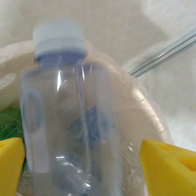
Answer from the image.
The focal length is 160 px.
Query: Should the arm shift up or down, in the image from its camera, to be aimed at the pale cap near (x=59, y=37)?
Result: Up.
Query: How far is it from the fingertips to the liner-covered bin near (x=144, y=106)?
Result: About 0.171 metres.
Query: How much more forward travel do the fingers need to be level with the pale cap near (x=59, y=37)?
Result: About 0.117 metres.
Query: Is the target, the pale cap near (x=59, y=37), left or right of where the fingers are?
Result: Left.
